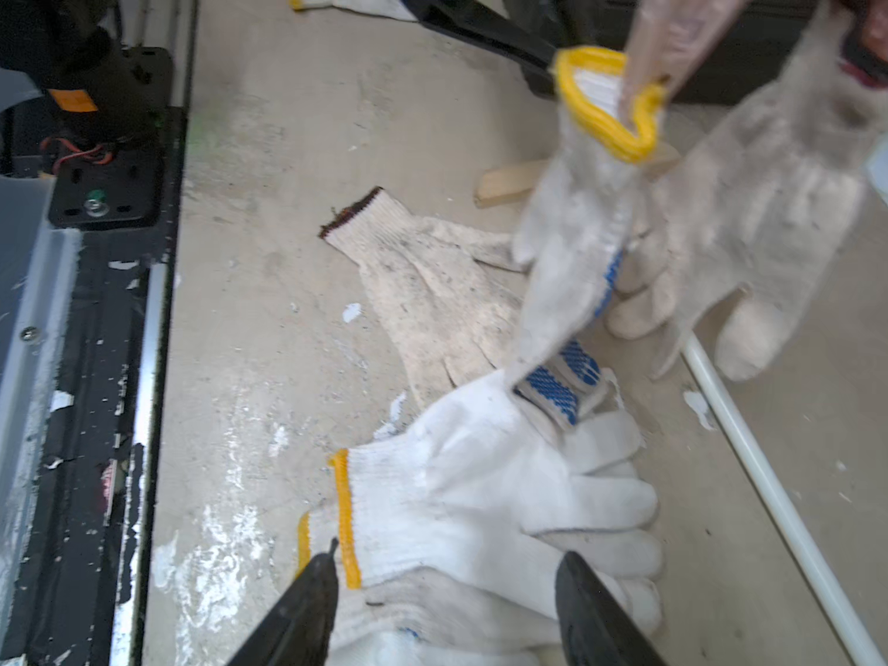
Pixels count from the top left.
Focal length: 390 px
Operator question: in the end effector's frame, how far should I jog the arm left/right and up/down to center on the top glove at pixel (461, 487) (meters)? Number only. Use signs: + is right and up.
0.009, -0.085
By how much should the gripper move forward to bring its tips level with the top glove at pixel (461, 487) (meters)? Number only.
0.114
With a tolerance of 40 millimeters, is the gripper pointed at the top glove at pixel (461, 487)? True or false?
False.
